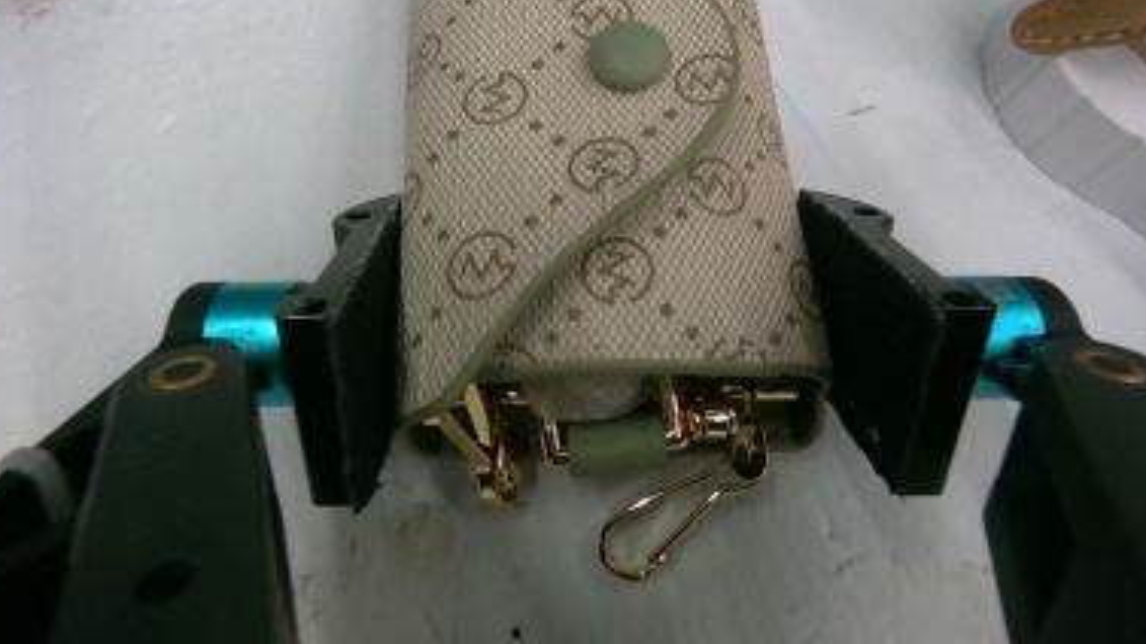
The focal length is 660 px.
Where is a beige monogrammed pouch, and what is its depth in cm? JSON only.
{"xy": [603, 259], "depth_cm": 7.2}
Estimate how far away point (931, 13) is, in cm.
13.6
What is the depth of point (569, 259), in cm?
7.0
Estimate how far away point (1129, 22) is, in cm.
10.3
